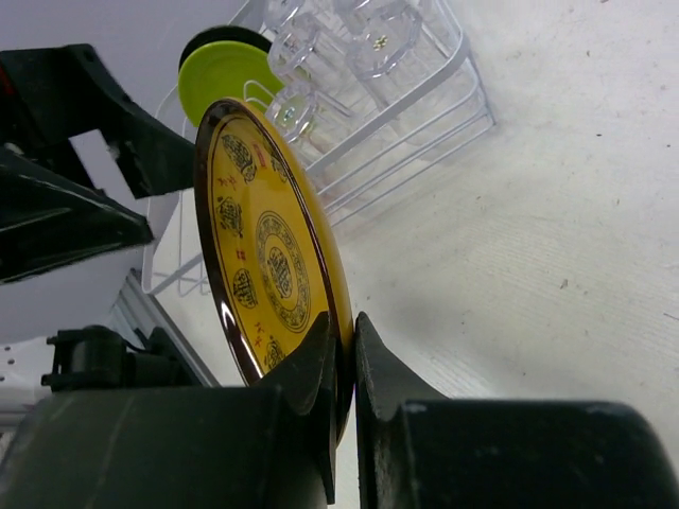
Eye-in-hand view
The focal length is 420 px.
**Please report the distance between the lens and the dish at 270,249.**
19.2 cm

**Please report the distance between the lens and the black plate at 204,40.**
48.5 cm

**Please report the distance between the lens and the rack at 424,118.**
40.6 cm

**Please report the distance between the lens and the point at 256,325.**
21.7 cm

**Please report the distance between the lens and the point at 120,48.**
63.6 cm

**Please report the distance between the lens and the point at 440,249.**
35.6 cm

